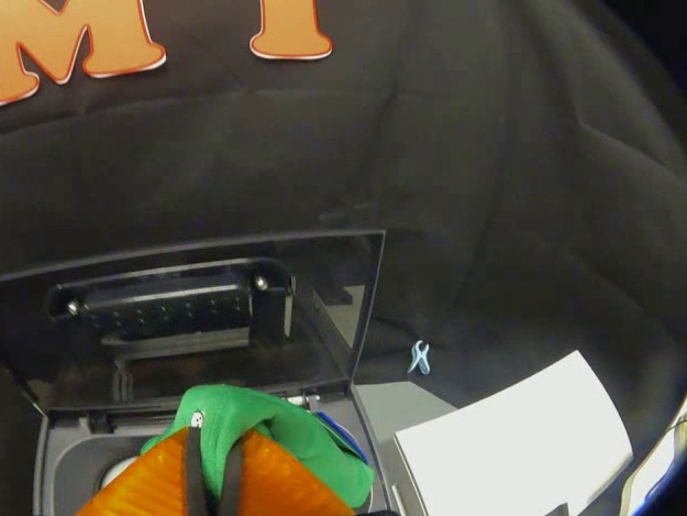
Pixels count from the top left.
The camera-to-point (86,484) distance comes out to 242 mm.
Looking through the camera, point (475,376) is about 1319 mm away.
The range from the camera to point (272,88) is 641 mm.
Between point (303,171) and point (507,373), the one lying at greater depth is point (507,373).
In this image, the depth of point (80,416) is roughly 289 mm.
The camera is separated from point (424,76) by 741 mm.
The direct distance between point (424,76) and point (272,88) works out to 384 mm.
